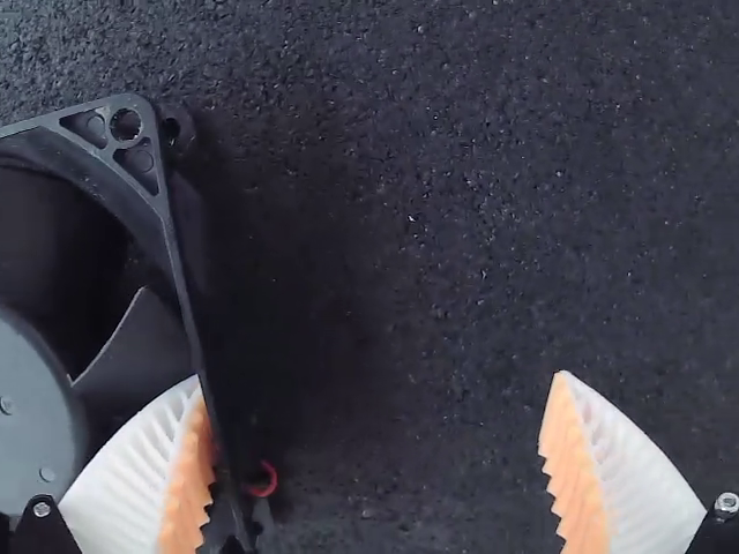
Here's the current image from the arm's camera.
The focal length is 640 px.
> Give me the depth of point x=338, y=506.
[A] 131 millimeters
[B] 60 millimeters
[A] 131 millimeters
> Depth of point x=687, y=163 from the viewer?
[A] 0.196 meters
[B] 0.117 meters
[B] 0.117 meters
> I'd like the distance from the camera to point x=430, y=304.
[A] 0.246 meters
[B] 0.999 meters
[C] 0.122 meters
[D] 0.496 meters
[C] 0.122 meters
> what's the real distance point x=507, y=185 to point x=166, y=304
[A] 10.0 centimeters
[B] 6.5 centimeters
[B] 6.5 centimeters
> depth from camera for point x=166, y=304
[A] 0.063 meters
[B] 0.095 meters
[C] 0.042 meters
[B] 0.095 meters
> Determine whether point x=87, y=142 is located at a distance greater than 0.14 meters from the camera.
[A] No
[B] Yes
[A] No
